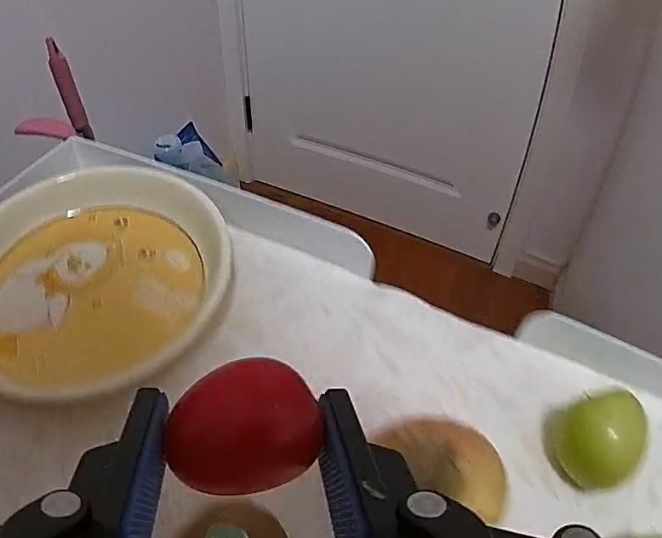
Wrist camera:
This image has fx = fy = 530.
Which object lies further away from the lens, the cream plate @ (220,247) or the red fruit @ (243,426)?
cream plate
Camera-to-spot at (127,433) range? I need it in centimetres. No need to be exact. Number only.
10
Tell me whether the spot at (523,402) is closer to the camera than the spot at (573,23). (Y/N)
Y.
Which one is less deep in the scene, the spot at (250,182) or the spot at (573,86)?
spot at (573,86)
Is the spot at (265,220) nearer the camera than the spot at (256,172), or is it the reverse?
spot at (265,220)
